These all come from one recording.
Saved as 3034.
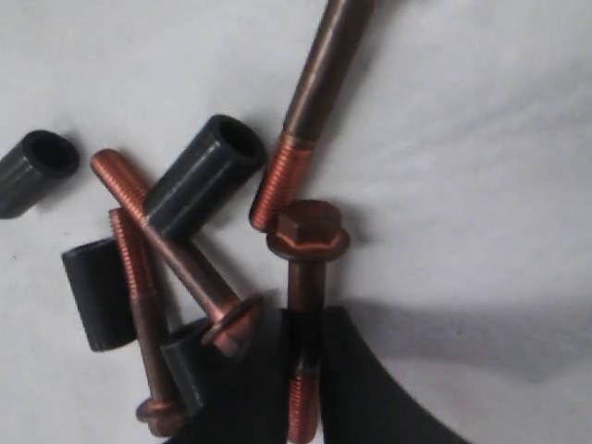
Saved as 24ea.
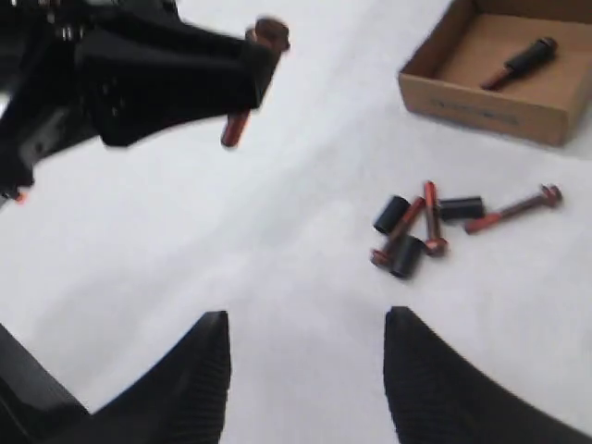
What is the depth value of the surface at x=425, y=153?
about 41.5 centimeters
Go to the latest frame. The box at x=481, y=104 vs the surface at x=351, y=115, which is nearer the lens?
the box at x=481, y=104
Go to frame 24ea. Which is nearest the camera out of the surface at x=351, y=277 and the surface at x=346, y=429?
the surface at x=346, y=429
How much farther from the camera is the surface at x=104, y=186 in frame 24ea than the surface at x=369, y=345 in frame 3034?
44.0 centimeters
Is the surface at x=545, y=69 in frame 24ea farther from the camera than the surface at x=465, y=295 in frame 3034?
yes
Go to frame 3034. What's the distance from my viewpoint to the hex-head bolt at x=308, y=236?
about 10.0 centimeters
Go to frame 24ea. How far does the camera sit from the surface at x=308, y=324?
about 37.8 centimeters
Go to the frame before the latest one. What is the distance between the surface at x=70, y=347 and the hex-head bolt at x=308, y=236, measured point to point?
about 11.7 centimeters
